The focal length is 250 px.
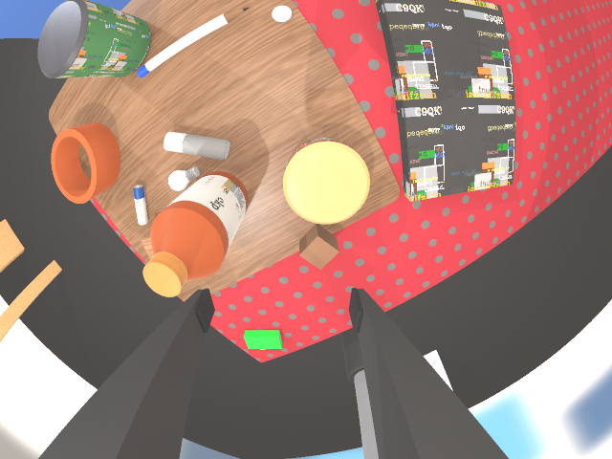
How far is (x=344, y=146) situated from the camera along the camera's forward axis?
22.2cm

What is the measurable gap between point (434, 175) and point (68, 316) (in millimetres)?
2904

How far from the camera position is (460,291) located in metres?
1.360

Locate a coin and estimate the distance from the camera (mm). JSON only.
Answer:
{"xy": [281, 13], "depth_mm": 184}

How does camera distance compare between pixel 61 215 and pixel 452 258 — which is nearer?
pixel 452 258

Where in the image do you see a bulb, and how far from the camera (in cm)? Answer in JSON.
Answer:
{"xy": [182, 178], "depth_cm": 24.6}

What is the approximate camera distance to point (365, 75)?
21.9cm

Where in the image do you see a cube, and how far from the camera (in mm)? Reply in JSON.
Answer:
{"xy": [318, 247], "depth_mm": 273}

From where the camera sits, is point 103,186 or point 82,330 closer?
point 103,186

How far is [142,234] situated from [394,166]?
33.6 cm

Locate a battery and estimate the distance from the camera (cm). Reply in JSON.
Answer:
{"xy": [197, 145], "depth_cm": 22.9}

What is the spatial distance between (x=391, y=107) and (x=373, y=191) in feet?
0.316

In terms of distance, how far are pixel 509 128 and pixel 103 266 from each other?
74.55 inches

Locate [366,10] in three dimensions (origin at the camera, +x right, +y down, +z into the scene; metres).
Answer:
(0.062, -0.223, 0.184)

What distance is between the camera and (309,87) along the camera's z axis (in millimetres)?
224

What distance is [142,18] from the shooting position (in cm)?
17.0

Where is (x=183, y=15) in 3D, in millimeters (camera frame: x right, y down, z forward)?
(-130, -226, 177)

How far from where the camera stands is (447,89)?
0.203 meters

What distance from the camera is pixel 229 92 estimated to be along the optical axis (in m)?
0.224

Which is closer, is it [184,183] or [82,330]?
[184,183]

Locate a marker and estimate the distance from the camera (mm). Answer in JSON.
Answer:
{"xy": [187, 41], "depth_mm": 185}

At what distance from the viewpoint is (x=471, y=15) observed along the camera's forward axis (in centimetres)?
15.8

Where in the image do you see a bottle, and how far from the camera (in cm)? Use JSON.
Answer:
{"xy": [195, 232], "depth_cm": 17.0}
